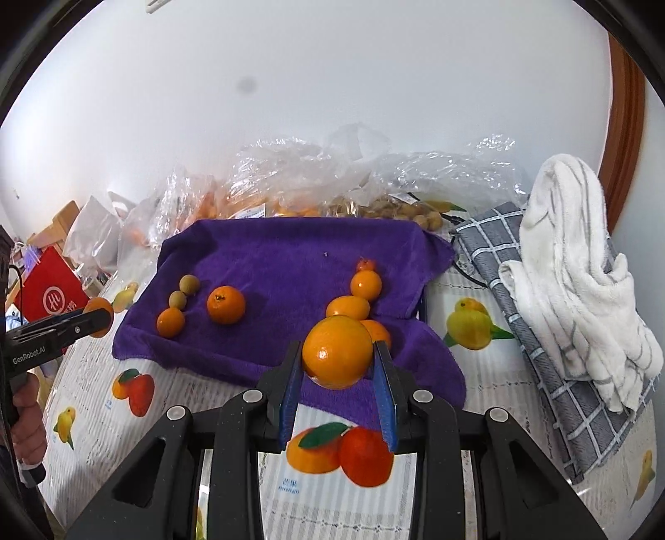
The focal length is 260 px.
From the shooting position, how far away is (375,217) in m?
0.327

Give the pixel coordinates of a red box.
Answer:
[50,287]

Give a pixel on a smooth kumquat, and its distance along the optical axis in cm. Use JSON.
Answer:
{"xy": [338, 351], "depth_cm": 10.0}

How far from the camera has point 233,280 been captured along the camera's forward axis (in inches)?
11.96

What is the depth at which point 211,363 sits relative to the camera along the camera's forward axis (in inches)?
7.70

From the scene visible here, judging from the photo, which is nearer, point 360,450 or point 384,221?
point 360,450

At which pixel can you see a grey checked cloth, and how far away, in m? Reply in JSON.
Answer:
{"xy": [515, 318], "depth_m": 0.197}

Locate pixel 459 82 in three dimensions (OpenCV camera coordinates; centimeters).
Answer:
(17.4, -28.4, 25.0)

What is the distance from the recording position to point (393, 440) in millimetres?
65

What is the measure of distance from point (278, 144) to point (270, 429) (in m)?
0.366

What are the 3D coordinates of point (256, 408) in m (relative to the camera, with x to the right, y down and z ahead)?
(-0.025, 0.039, 0.071)

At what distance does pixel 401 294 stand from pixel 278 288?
13.6cm

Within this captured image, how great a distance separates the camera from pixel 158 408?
19.5 cm

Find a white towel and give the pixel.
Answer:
(574, 266)

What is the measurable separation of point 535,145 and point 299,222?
40.1cm

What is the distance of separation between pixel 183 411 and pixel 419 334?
0.176 metres

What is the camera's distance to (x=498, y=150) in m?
0.238

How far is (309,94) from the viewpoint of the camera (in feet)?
1.008

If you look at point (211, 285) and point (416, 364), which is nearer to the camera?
point (416, 364)

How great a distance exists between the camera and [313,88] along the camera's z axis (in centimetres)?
29.9
